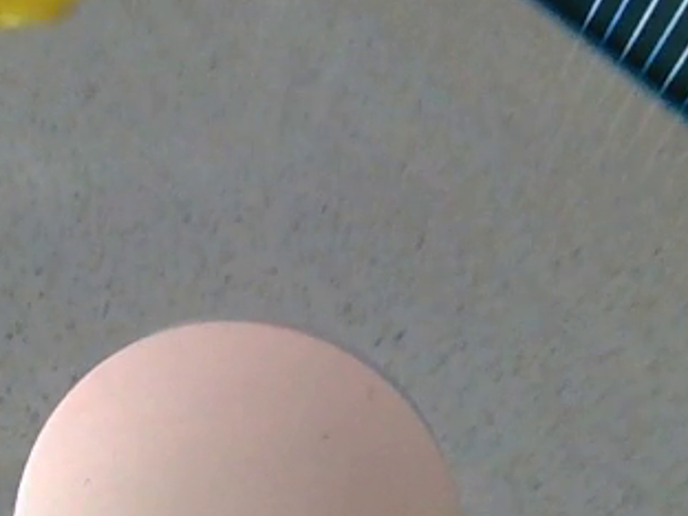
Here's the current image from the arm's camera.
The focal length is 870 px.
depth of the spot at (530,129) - 0.532 metres.
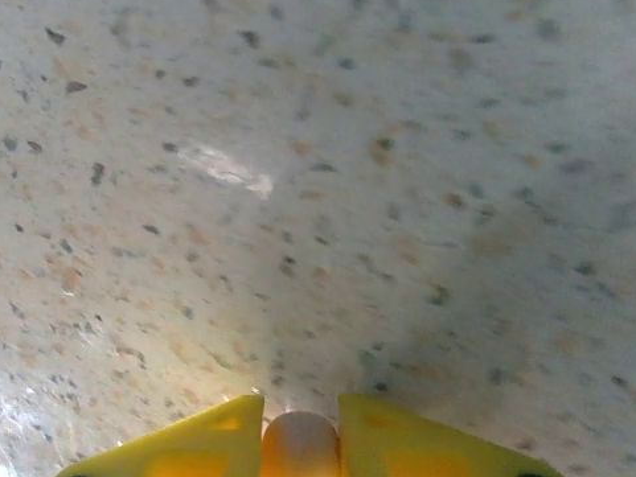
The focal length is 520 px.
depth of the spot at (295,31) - 0.067 metres.
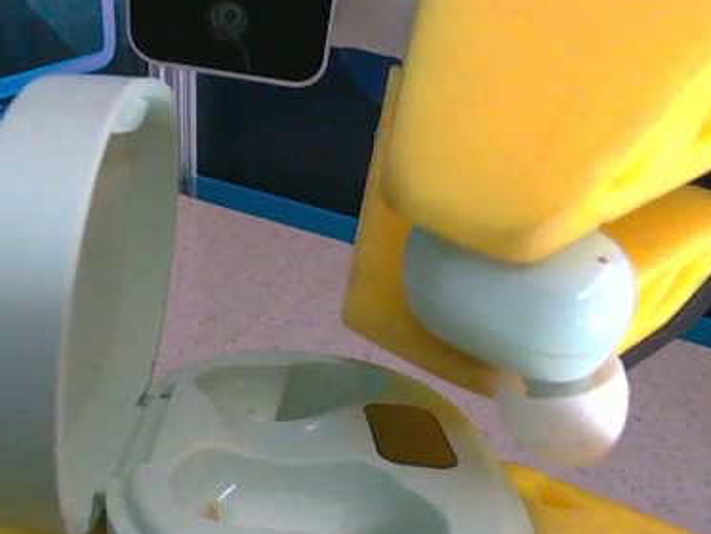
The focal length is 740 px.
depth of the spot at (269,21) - 0.144 metres.
